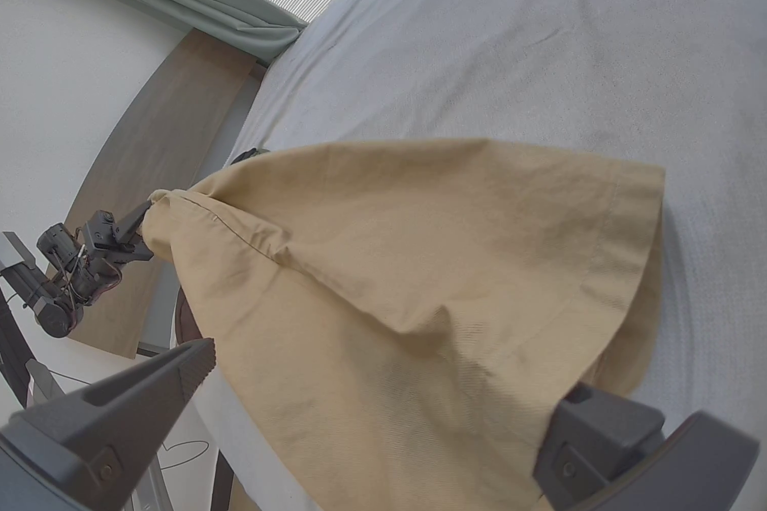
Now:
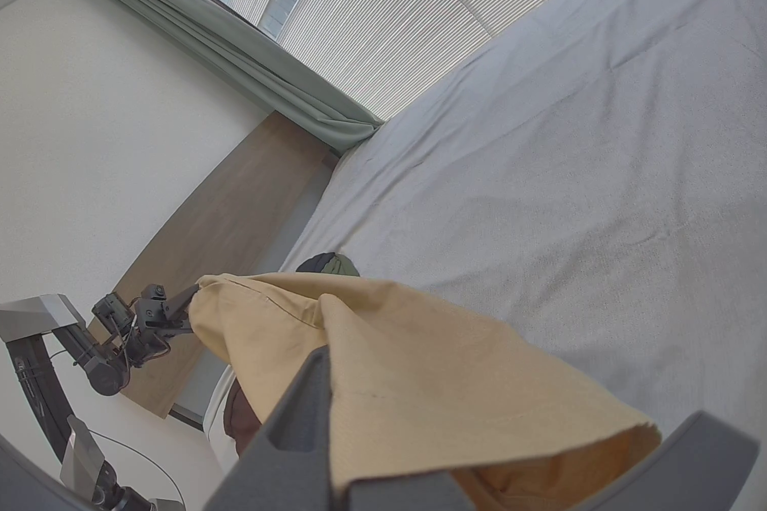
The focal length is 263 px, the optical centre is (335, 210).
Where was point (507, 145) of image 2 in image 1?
[411, 3]
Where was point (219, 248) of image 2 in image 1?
[151, 176]
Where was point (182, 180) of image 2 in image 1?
[104, 116]
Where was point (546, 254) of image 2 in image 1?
[440, 77]
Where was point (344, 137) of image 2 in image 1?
[267, 44]
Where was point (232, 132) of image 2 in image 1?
[150, 58]
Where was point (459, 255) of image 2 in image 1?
[359, 107]
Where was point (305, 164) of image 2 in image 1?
[231, 79]
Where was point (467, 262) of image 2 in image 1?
[365, 110]
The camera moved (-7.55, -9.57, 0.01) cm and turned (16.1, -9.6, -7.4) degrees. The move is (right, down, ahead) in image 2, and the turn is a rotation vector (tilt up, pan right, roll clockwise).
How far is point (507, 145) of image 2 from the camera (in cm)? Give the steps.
Same point in image 1: (411, 3)
Lens distortion: too large to triangulate
Depth by eye ≈ 40.3 cm
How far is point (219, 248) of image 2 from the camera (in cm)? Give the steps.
Same point in image 1: (151, 176)
Lens distortion: too large to triangulate
Depth by eye ≈ 100.1 cm
